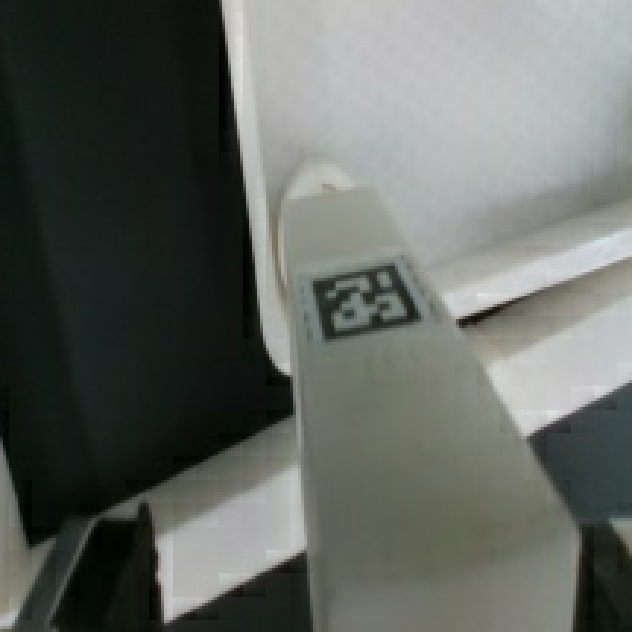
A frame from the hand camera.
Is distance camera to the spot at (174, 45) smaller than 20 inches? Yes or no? Yes
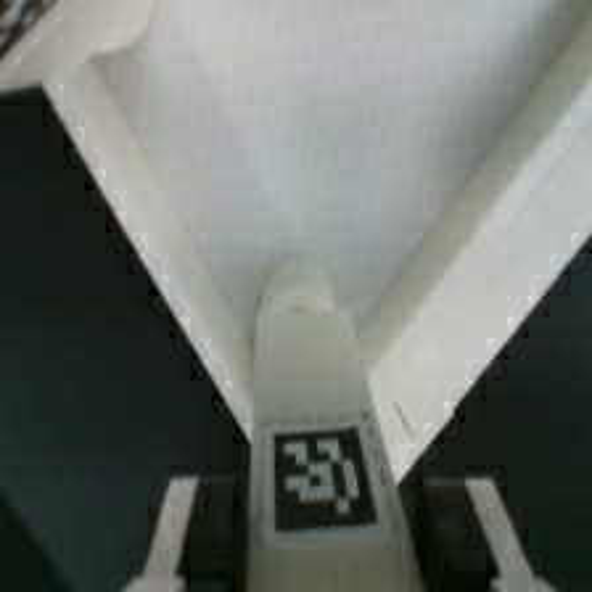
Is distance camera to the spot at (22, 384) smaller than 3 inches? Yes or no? No
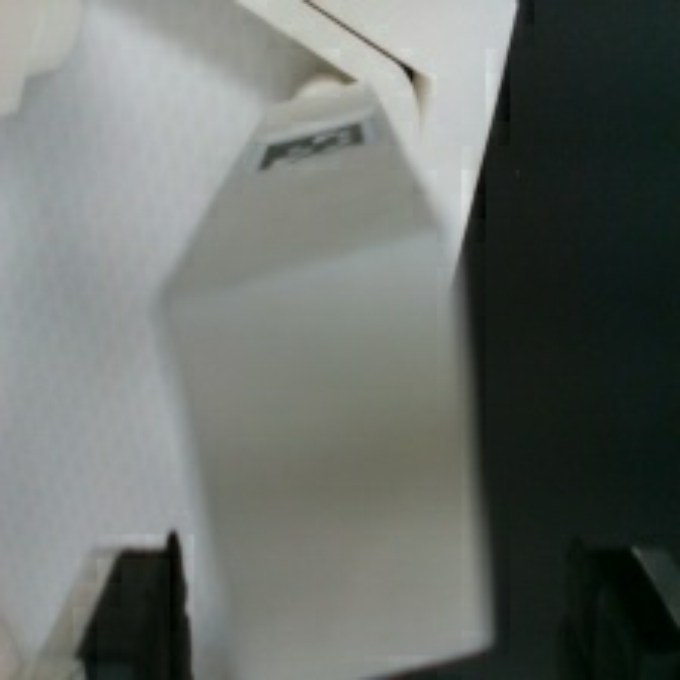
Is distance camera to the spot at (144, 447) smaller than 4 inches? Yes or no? No
